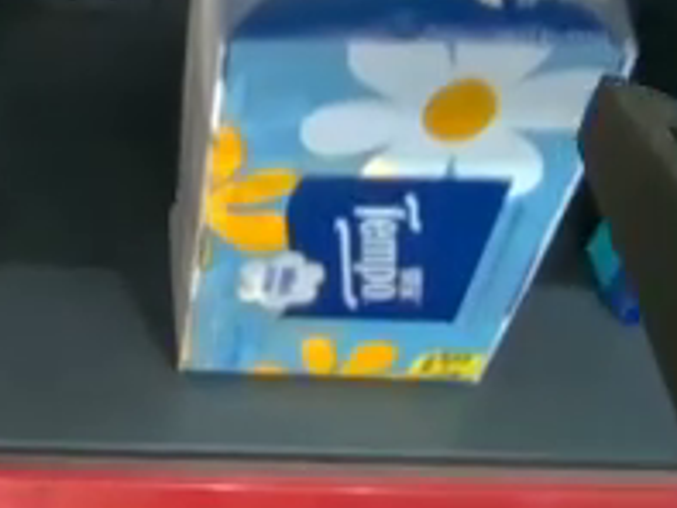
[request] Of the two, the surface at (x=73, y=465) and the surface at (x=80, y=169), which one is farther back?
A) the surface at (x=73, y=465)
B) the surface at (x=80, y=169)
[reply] B)
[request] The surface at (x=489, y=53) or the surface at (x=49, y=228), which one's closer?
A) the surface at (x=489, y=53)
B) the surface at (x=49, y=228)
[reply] A)
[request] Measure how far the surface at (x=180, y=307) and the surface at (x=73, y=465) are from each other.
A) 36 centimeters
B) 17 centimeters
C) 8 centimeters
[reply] C)
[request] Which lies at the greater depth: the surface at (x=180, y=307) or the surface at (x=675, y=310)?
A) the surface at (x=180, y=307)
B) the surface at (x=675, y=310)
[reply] A)
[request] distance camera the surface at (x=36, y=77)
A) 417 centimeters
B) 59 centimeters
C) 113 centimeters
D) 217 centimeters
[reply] B)
